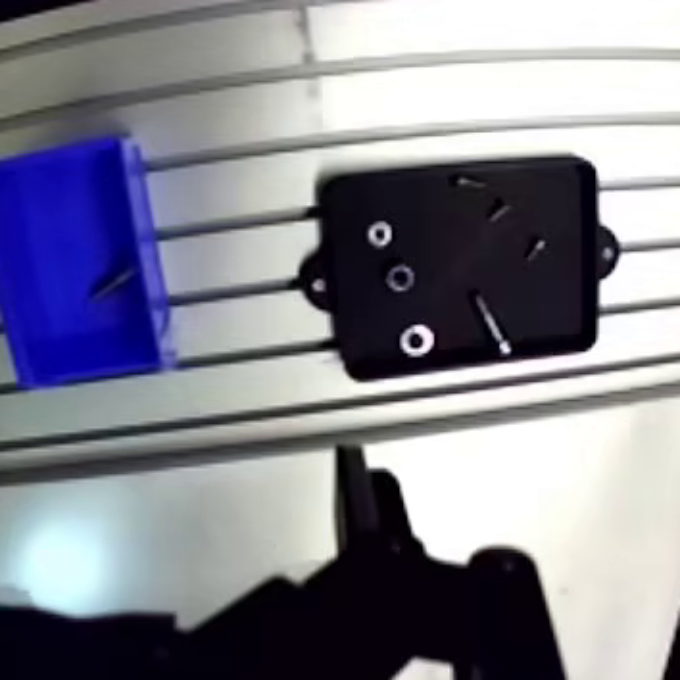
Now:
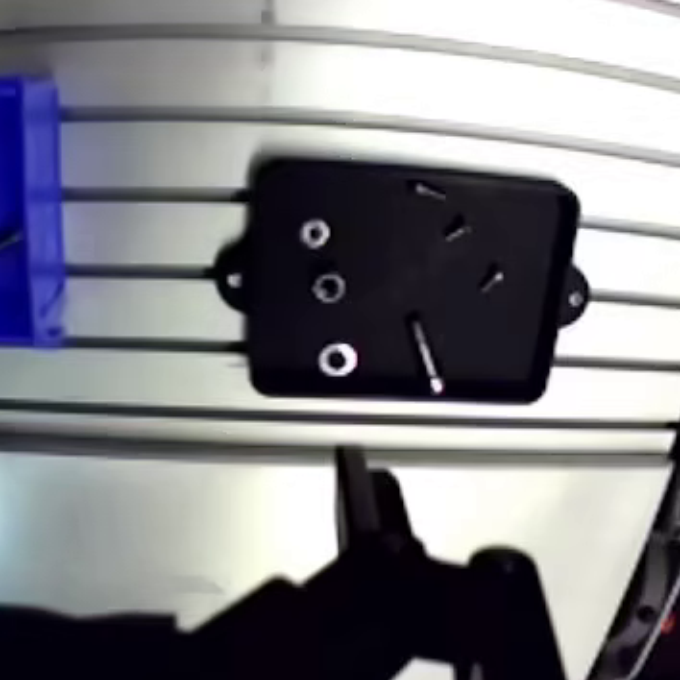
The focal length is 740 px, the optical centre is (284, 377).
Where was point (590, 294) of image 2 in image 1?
[620, 247]
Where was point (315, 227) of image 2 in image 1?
[379, 229]
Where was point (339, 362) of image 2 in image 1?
[417, 342]
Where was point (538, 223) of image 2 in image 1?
[564, 194]
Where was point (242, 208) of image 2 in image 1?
[315, 222]
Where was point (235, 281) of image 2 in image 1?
[319, 286]
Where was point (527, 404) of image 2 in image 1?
[584, 353]
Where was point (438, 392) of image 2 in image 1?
[507, 354]
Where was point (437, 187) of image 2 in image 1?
[475, 177]
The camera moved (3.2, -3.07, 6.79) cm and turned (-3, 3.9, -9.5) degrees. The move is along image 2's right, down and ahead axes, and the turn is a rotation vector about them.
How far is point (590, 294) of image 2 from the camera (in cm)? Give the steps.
In image 1: (620, 247)
Lens distortion: too large to triangulate
Depth ≈ 46.7 cm
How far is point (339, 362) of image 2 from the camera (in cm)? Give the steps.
In image 1: (417, 342)
Lens distortion: small
With the camera's turn undone = (417, 342) rotated by (3, -3.9, 9.5) degrees = (373, 322)
Shift in y = 322 - 362 = -40 px
Pixels from centre = 322 - 377 = -55 px
Depth = (focal length × move down - pixels from centre × move ahead) / shift = (740 × (-3.07) - (-55) × 6.79) / (-40) = (-2271.8 - (-373.45)) / (-40) = -1898.35 / (-40) = 47.5 cm
